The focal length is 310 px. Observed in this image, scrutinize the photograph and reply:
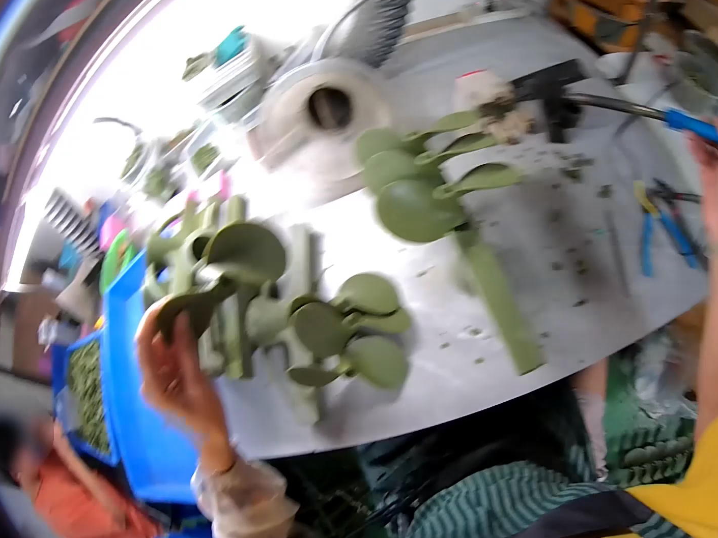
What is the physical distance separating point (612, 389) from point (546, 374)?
0.84 meters

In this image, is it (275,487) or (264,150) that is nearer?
(275,487)

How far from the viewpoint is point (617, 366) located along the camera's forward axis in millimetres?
760

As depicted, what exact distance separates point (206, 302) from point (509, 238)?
1.261ft

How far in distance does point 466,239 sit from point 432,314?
13.2 centimetres

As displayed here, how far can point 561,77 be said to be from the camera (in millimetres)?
350

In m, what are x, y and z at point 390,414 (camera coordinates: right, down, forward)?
(0.036, 0.197, 0.393)

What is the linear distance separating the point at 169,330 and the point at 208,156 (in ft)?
2.19

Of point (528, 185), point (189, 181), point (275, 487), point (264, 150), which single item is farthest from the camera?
point (189, 181)

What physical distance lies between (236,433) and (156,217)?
0.70 m

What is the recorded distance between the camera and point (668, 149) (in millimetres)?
325

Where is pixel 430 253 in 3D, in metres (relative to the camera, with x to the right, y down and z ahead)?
(0.105, -0.022, 0.454)

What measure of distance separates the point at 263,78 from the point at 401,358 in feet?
2.46

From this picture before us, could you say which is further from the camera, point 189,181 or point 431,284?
point 189,181

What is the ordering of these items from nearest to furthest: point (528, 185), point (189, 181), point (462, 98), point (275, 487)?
1. point (275, 487)
2. point (528, 185)
3. point (462, 98)
4. point (189, 181)

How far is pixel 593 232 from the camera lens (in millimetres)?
358

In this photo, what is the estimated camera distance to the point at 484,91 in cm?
48.2

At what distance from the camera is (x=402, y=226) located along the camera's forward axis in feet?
1.09

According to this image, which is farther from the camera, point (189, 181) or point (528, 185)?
point (189, 181)

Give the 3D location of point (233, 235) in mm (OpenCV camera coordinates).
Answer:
(-125, -32, 291)

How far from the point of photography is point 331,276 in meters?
0.50

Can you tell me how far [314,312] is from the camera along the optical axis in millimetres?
389

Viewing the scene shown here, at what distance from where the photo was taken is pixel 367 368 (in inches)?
15.89
